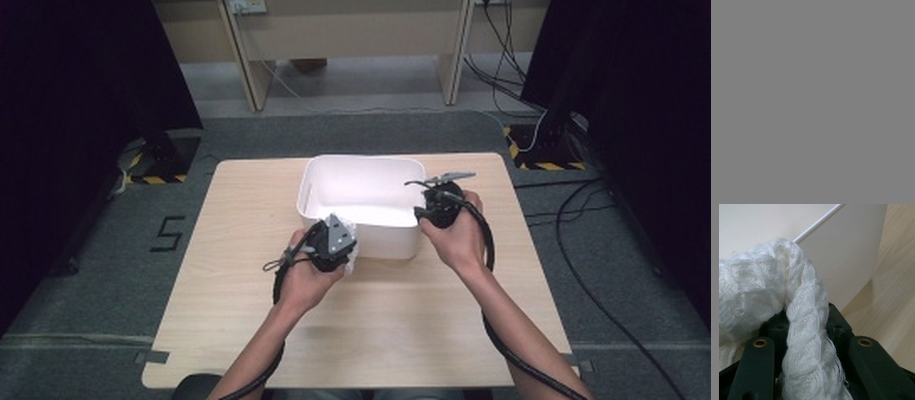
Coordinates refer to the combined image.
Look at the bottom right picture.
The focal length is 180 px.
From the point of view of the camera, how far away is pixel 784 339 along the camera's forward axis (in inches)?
3.11

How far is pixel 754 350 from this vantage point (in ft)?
0.216

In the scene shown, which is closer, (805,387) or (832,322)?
(805,387)

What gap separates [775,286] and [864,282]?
178mm

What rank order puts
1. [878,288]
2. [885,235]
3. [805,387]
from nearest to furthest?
[805,387], [878,288], [885,235]

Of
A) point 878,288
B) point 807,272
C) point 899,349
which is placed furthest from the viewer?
point 878,288

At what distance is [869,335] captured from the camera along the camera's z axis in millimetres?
213

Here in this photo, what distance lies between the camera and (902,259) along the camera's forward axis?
0.851 feet

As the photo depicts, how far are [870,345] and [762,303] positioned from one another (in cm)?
4.8

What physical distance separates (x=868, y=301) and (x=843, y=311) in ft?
0.110

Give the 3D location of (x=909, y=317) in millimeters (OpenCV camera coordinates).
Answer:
(102, 17, 217)

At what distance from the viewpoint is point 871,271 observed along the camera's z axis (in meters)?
0.239

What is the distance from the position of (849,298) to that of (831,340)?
0.153m

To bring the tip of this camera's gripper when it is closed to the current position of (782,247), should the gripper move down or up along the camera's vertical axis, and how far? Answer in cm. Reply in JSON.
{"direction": "up", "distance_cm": 3.3}

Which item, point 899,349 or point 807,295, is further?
point 899,349

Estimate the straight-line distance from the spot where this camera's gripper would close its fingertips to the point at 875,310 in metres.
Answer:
0.139

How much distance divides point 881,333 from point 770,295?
167mm

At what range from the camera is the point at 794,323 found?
75 mm

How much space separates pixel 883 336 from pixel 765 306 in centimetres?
16.7

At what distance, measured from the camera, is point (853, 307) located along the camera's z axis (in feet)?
0.772

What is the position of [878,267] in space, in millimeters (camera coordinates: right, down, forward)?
(83, -46, 260)

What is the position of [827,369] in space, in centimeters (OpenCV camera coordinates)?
(0.3, 2.5, 6.6)

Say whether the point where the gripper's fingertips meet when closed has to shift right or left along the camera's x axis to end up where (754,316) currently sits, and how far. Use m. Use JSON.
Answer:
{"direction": "left", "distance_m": 0.018}

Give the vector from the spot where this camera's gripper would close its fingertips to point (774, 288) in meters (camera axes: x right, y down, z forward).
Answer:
(-0.010, -0.014, -0.037)

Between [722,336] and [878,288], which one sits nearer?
[722,336]

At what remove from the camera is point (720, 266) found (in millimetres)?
71

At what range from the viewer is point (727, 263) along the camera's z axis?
7.2cm
